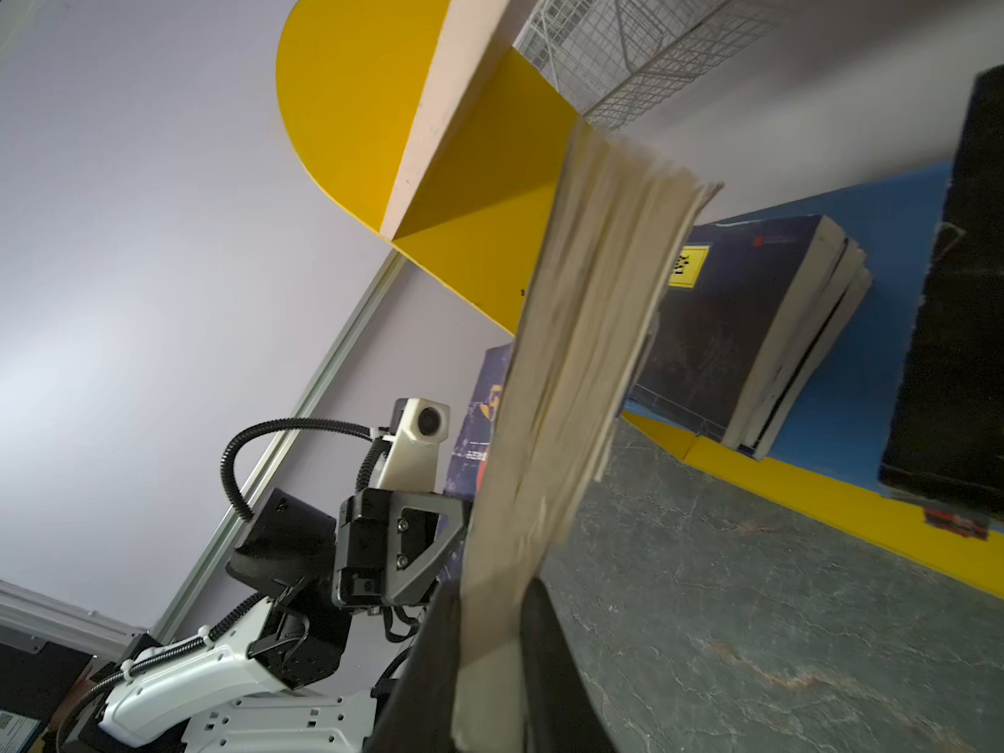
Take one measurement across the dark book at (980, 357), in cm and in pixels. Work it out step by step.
Actual size ≈ 15.2 cm
Edges: (980, 75), (980, 513)
Size in pixels = 513 - 75 = 438 px
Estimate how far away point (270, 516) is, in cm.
32.8
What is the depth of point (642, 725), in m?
0.382
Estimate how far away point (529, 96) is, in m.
0.387
